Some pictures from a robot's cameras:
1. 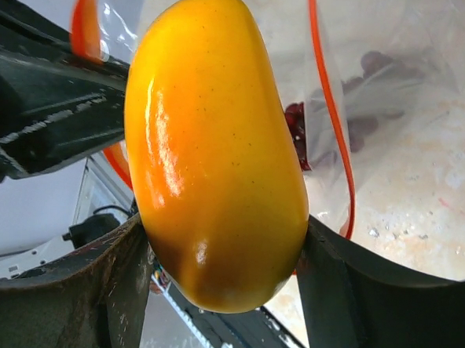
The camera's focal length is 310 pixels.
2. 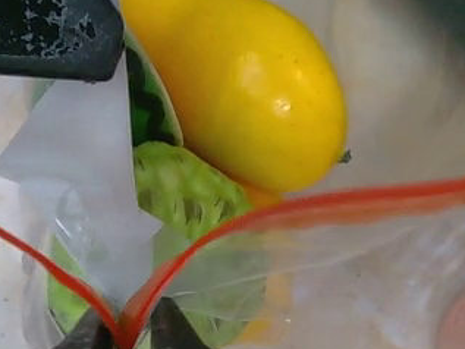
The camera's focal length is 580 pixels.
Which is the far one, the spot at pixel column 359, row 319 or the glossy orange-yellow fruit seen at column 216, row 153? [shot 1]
The glossy orange-yellow fruit seen at column 216, row 153, I'd say.

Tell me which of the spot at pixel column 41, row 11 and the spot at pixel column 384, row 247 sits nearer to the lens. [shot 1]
That's the spot at pixel column 384, row 247.

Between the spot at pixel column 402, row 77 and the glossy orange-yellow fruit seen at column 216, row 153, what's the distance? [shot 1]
approx 26.0 cm

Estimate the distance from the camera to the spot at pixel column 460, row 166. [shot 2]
33.9 cm, roughly.

